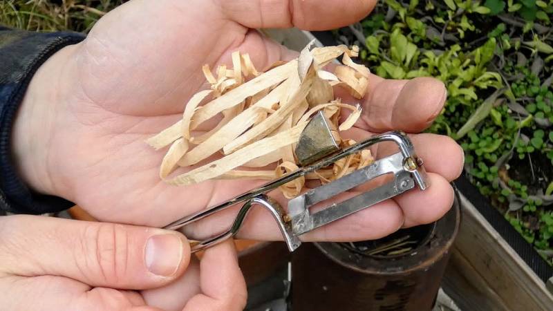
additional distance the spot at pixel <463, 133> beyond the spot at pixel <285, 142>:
14.8 centimeters.
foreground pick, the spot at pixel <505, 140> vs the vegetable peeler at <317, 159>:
The vegetable peeler at <317, 159>.
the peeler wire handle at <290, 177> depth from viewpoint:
38.0 centimeters.
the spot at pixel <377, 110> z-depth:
41.9 centimeters.
